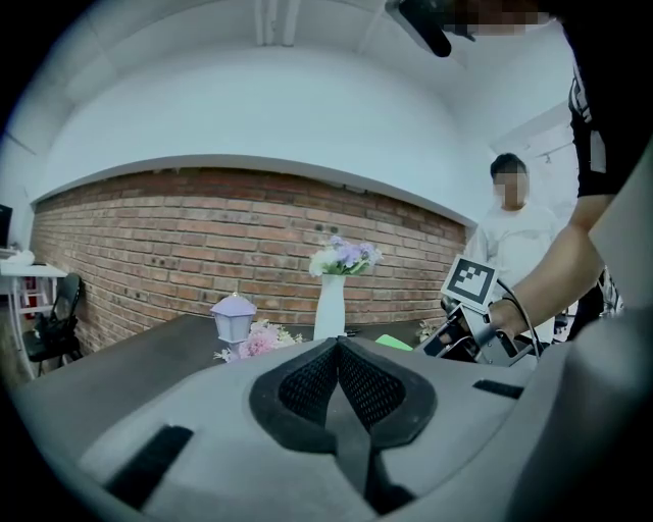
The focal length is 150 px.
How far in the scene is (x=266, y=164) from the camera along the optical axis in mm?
561

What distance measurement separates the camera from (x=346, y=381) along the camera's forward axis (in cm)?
8.6

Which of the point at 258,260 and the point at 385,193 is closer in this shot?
the point at 258,260

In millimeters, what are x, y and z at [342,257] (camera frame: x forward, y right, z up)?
(420, 29, 10)

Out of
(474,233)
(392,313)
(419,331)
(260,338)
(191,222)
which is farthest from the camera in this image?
(474,233)

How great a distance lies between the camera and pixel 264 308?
0.605 meters

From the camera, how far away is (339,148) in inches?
23.40

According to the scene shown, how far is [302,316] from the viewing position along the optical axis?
643mm

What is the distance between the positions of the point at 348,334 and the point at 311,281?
10.54 inches

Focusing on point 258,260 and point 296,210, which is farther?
point 296,210

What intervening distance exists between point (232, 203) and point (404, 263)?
0.908m

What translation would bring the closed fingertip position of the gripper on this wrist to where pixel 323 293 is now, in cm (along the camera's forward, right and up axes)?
(34.2, -3.1, -4.2)

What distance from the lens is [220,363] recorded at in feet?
0.911

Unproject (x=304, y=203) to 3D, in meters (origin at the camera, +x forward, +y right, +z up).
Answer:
(0.682, -0.126, 0.267)

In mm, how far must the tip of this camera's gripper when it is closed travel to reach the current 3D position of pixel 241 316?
195

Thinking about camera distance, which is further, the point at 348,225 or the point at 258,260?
the point at 348,225

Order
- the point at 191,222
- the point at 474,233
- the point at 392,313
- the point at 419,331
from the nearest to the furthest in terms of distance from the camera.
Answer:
1. the point at 419,331
2. the point at 191,222
3. the point at 392,313
4. the point at 474,233

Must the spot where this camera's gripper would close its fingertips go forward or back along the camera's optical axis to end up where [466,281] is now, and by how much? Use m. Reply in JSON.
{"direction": "forward", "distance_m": 0.051}

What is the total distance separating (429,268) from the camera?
0.845 meters

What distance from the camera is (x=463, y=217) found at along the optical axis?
81.1 cm

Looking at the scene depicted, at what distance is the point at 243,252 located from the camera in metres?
0.600

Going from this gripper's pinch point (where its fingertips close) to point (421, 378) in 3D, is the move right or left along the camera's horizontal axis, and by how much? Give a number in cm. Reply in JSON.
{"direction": "right", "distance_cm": 3.0}

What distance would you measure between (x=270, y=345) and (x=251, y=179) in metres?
0.690

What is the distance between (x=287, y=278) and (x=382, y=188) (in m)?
0.607

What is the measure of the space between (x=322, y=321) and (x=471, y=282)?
1.226 ft

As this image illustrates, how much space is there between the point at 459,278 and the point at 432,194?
774 mm

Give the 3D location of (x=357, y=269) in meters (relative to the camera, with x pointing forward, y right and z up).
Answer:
(0.426, 0.072, -0.024)
